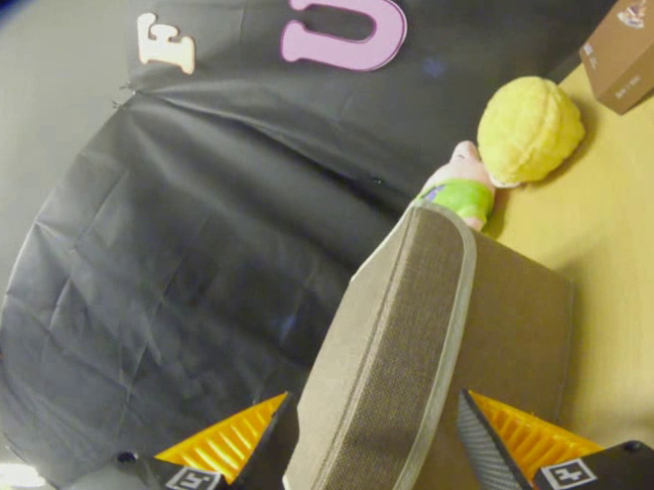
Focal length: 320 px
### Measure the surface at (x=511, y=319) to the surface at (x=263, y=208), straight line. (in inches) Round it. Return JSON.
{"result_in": 33}

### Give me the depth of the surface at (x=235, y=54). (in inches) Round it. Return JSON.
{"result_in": 31}

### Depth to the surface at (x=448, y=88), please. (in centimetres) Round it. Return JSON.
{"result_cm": 63}

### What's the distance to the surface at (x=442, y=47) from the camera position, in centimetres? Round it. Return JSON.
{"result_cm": 54}

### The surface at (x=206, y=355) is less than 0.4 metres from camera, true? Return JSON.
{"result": false}

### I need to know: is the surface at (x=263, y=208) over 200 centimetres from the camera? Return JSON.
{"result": false}

